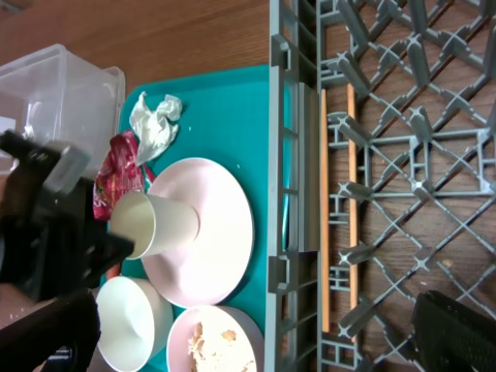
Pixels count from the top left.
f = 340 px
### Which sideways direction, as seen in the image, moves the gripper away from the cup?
Right.

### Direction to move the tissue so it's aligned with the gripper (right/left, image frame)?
Right.

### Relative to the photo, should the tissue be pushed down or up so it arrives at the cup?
Down.

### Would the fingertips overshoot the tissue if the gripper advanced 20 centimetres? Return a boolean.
False

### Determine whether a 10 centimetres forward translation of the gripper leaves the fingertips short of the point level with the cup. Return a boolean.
True

